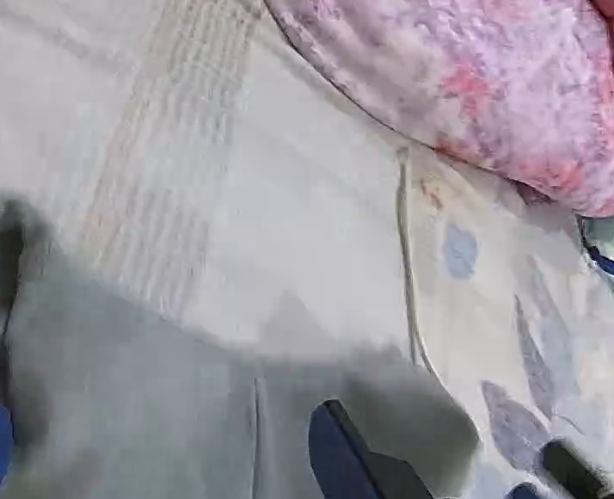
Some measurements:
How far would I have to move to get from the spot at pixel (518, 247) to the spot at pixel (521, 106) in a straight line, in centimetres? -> ~17.9 centimetres
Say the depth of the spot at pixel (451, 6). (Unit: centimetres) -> Depth: 40.8 centimetres.
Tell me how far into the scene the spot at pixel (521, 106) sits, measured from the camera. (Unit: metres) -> Close to 0.433 metres.
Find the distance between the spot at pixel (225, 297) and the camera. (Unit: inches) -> Looks like 10.6 inches.
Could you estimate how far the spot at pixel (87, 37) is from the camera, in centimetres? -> It's roughly 24.3 centimetres from the lens.
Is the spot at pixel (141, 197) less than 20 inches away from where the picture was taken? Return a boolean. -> True
